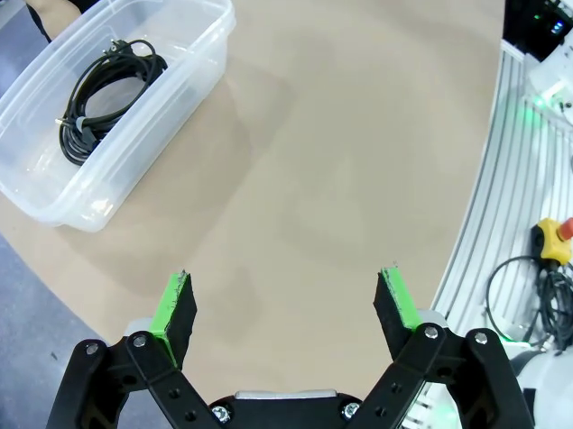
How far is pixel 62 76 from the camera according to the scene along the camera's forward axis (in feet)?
1.140

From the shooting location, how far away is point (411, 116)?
427 millimetres

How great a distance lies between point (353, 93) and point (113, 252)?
37.6 cm

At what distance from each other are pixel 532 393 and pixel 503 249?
0.322m

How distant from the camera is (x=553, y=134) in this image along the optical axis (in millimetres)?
639

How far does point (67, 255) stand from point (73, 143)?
142 millimetres

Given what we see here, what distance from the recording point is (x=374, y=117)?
42.1 cm

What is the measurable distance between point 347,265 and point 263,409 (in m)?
0.289

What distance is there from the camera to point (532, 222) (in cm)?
55.0

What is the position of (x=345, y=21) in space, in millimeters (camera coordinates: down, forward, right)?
(-333, 489, 101)

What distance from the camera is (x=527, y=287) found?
1.653 ft

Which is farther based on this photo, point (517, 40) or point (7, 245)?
point (517, 40)

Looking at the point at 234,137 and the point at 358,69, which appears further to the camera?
the point at 358,69

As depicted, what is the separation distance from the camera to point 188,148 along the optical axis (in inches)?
15.29

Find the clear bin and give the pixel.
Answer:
(191, 52)

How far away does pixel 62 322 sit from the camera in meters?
1.103

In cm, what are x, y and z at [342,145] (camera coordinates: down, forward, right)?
(-8.7, 40.2, 7.0)

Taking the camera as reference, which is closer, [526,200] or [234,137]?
[234,137]
